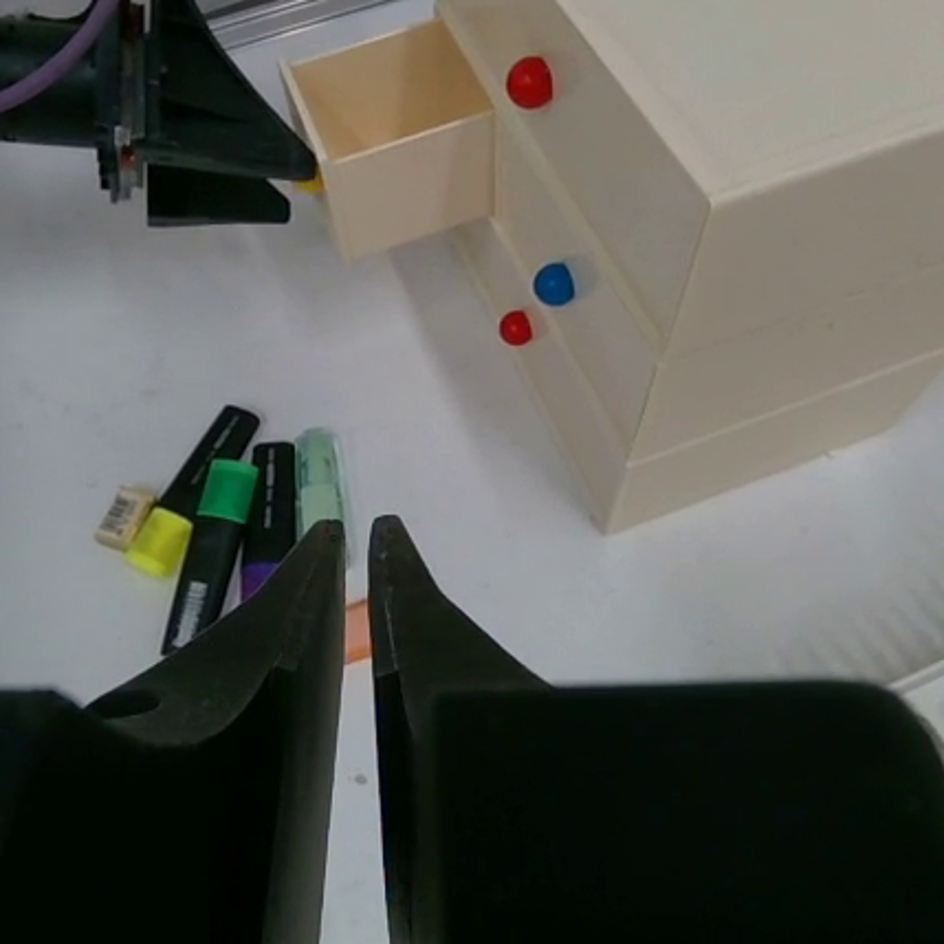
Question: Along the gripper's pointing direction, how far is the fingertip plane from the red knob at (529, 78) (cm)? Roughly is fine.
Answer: 23

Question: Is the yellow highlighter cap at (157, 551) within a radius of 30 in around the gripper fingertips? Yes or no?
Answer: yes

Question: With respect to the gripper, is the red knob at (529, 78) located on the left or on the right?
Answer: right

